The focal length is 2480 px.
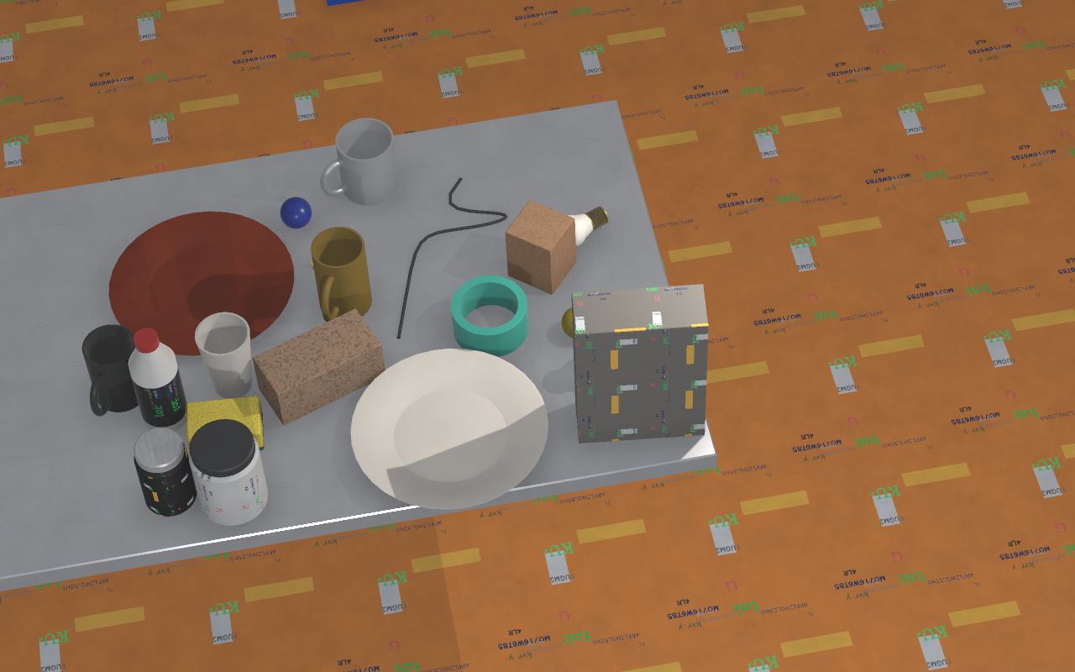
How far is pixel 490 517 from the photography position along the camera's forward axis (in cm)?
417.0

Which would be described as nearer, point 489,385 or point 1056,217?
point 489,385

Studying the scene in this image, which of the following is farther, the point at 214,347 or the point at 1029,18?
the point at 1029,18

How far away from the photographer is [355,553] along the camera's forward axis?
4.133m

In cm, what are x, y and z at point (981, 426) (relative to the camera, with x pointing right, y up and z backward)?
(76.0, -15.5, -425.0)

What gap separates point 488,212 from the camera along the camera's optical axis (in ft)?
11.071

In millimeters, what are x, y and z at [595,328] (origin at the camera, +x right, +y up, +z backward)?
(69, 10, -2966)

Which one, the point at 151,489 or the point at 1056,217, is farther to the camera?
the point at 1056,217

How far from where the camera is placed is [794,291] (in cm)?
444.5

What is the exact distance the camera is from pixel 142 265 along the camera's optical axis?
3329 millimetres

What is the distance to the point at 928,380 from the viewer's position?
14.150ft

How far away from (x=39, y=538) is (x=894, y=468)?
166.1 centimetres

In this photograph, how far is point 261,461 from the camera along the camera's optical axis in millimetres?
3051

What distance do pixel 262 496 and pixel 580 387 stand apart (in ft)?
1.366

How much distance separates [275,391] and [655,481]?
3.992 ft

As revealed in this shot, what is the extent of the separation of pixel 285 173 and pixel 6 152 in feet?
4.741

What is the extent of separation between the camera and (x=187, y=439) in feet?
10.227

